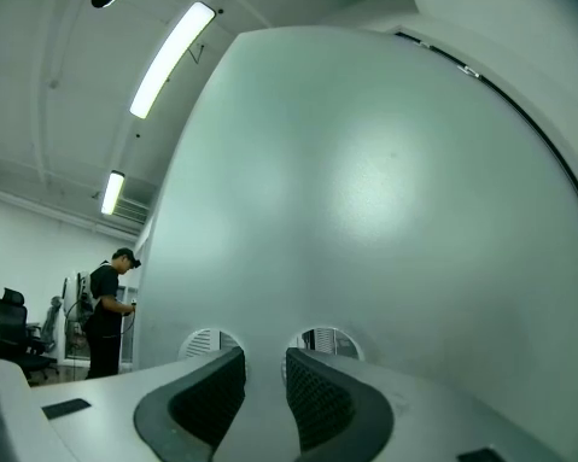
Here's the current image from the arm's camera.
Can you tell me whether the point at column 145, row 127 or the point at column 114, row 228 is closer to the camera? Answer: It's the point at column 145, row 127.
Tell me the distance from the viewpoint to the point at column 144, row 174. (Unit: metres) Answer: Looks like 2.78 m.
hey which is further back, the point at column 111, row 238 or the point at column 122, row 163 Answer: the point at column 111, row 238
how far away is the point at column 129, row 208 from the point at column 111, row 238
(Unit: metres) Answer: They're about 0.97 m apart.
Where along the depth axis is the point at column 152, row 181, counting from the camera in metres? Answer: Roughly 2.97 m.
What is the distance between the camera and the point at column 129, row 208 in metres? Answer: The point at column 129, row 208 sits about 2.96 m away.
